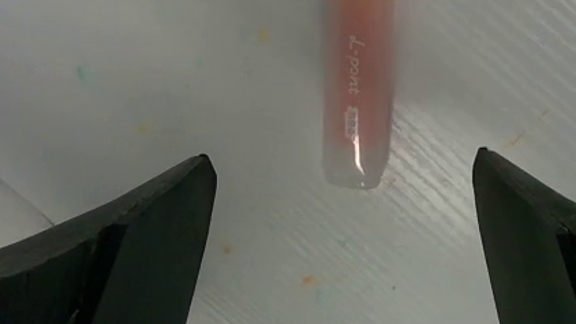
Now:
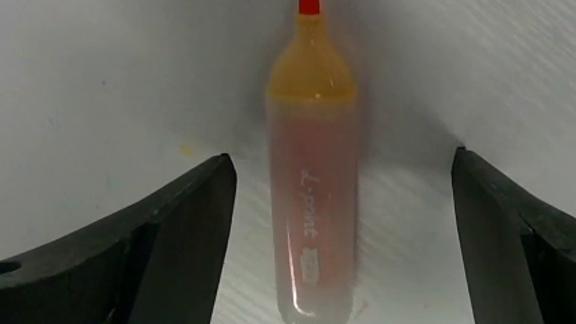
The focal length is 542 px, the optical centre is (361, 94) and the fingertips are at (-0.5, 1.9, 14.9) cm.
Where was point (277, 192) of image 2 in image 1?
[329, 59]
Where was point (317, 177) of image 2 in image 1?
[363, 42]
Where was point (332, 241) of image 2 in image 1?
[370, 99]
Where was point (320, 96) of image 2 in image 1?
out of view
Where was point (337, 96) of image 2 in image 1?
out of view
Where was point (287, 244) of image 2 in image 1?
[334, 102]
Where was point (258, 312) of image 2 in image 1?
[302, 172]
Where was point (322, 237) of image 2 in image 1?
[363, 96]
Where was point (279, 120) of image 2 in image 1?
out of view
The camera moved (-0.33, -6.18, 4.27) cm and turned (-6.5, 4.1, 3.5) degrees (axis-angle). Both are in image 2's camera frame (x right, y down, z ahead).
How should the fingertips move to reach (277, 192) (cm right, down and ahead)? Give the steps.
In image 1: (329, 59)
Lens distortion: small
Corrected for the turn = (329, 59) rotated by (6.5, -4.1, -3.5) degrees = (285, -1)
Shift in y = -1 − 192 = -193 px
Pixels from centre = -1 − 94 = -95 px
Depth = (focal length × move down − pixels from centre × move ahead) ÷ shift = (542 × (-6.18) − (-95) × 4.27) ÷ (-193) = (-3349.56 − (-405.65)) ÷ (-193) = -2943.91 ÷ (-193) = 15.3 cm
Right of the camera = (x − centre x) × depth ÷ focal length = (277 − 361) × 15.3 ÷ 542 = -2.4 cm
Down from the camera = (y − centre y) × depth ÷ focal length = (192 − 94) × 15.3 ÷ 542 = 2.8 cm
Offset = (right, down, depth) − fingertips = (-2.4, 2.8, 15.3) − (-0.5, 1.9, 14.9) = (-1.9, 0.9, 0.4) cm
If I closed now, would that point be between the fingertips? yes
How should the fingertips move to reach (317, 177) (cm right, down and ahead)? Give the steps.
In image 1: (363, 42)
Lens distortion: small
Corrected for the turn = (363, 42) rotated by (6.5, -4.1, -3.5) degrees = (319, -20)
Shift in y = -20 − 177 = -197 px
Pixels from centre = -20 − 94 = -114 px
Depth = (focal length × move down − pixels from centre × move ahead) ÷ shift = (542 × (-6.18) − (-114) × 4.27) ÷ (-197) = (-3349.56 − (-486.78)) ÷ (-197) = -2862.78 ÷ (-197) = 14.5 cm
Right of the camera = (x − centre x) × depth ÷ focal length = (317 − 361) × 14.5 ÷ 542 = -1.2 cm
Down from the camera = (y − centre y) × depth ÷ focal length = (177 − 94) × 14.5 ÷ 542 = 2.2 cm
Offset = (right, down, depth) − fingertips = (-1.2, 2.2, 14.5) − (-0.5, 1.9, 14.9) = (-0.7, 0.3, -0.4) cm
If I closed now, would that point be between the fingertips? yes
